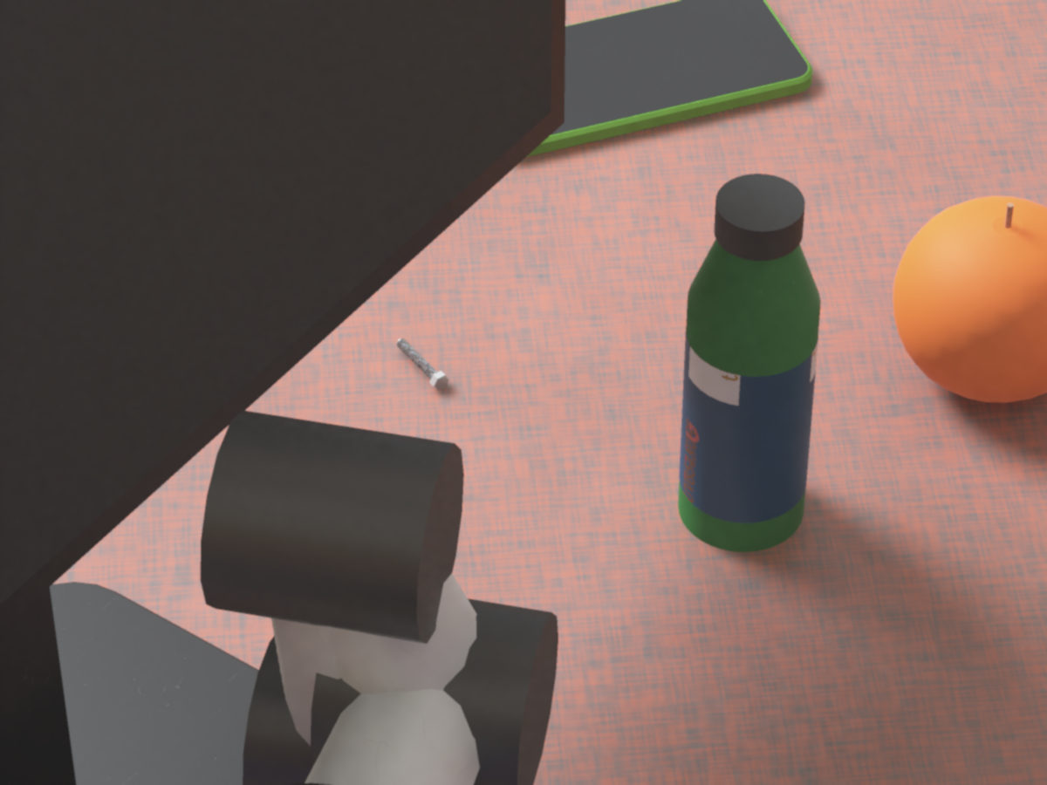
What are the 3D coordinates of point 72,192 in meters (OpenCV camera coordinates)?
(-0.127, -0.056, 0.973)

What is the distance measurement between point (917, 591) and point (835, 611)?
31 millimetres

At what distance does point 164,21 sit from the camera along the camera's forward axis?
977mm

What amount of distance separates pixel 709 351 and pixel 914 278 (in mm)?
120

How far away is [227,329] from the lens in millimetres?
1076

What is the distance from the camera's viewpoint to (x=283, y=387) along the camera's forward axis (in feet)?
4.270

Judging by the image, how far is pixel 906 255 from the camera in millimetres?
1279

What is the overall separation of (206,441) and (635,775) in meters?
0.192

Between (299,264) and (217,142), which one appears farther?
(299,264)

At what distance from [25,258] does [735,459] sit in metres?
0.327

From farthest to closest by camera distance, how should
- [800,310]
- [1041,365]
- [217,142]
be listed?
1. [1041,365]
2. [800,310]
3. [217,142]

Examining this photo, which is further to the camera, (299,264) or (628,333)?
(628,333)

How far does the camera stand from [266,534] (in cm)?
87.1

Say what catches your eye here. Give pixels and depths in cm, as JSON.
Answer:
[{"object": "phone", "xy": [673, 67], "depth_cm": 143.0}]

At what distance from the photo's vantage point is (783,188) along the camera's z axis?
3.811 feet

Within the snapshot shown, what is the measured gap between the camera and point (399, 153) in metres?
1.122

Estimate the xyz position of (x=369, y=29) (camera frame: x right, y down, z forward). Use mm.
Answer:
(-48, -113, 1074)

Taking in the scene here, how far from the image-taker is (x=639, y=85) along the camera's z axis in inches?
55.96
